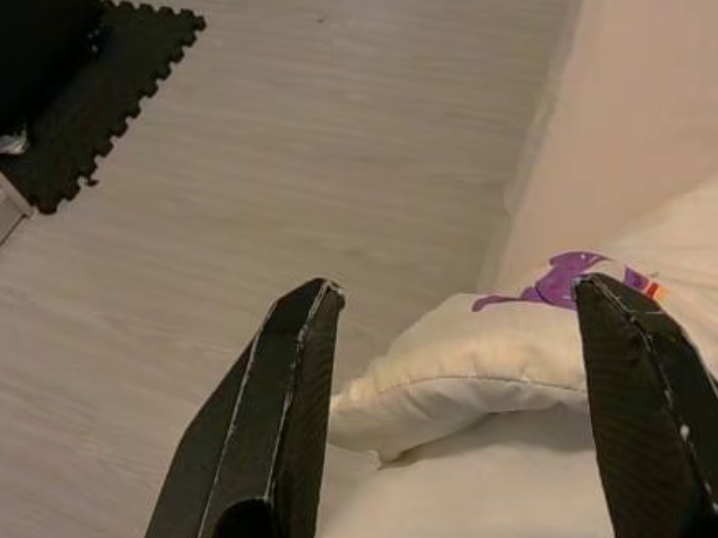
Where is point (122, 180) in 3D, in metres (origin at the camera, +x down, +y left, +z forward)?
(-0.161, 0.427, 1.266)

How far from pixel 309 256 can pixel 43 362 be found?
1.403ft

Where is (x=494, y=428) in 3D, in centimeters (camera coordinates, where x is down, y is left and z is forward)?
(9.1, -7.8, 38.8)

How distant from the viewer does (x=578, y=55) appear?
2.209ft

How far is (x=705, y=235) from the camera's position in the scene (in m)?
0.42

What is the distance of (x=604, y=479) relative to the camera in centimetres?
9.9

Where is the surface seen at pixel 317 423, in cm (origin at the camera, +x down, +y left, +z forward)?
(2.1, 0.5, 9.3)

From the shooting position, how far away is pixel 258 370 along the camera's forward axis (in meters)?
0.08

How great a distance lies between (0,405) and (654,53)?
999mm

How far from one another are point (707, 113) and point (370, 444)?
1.449 ft

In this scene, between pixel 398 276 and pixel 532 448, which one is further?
pixel 398 276

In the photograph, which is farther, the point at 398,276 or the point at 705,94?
the point at 398,276

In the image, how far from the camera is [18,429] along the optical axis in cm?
101.8

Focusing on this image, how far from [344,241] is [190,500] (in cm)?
103.0

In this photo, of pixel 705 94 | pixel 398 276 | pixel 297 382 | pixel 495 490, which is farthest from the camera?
pixel 398 276

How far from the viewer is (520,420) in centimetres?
38.1

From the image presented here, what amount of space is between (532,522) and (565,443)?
0.04m

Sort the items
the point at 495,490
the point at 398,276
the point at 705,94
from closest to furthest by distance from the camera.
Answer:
the point at 495,490 → the point at 705,94 → the point at 398,276

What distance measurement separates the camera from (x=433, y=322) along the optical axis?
42.8cm

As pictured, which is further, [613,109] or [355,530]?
[613,109]

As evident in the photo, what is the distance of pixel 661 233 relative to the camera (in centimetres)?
43.5

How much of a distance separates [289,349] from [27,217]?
4.279 ft

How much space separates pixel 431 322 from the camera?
43.0cm
